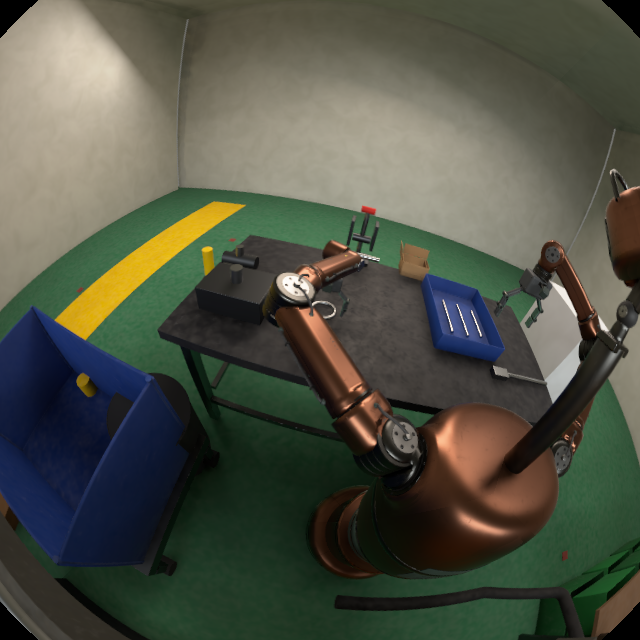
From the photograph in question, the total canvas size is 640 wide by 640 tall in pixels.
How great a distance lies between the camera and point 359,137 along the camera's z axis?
372.8 cm

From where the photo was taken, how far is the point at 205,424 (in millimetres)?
1389

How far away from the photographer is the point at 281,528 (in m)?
1.02

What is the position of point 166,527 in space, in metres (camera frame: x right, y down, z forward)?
(-0.653, 0.883, 0.698)

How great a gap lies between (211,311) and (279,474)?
0.97 meters

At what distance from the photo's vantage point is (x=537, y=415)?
0.79 meters

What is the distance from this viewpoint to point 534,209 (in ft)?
11.69

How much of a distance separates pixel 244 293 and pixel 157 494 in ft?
2.93

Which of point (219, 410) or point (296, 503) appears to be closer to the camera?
point (296, 503)

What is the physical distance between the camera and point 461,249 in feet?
14.05

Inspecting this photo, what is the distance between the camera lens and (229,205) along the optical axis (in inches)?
161.46

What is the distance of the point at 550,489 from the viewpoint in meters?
0.27

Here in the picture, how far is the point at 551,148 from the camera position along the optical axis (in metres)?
2.65

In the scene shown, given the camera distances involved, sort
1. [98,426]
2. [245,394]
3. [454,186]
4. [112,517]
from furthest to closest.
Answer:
1. [454,186]
2. [245,394]
3. [98,426]
4. [112,517]

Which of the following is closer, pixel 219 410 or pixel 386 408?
pixel 386 408

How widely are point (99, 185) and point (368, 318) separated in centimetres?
474.5

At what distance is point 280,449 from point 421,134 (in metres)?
4.92

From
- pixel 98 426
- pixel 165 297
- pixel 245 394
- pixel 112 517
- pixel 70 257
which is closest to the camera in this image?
pixel 112 517

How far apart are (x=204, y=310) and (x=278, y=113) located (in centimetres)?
464.0

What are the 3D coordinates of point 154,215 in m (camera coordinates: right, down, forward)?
(-2.897, -1.829, 3.591)

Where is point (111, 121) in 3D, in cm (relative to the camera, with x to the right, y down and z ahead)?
(-341.8, -325.4, 228.2)

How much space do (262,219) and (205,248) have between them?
1908mm

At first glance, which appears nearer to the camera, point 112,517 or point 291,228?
point 112,517
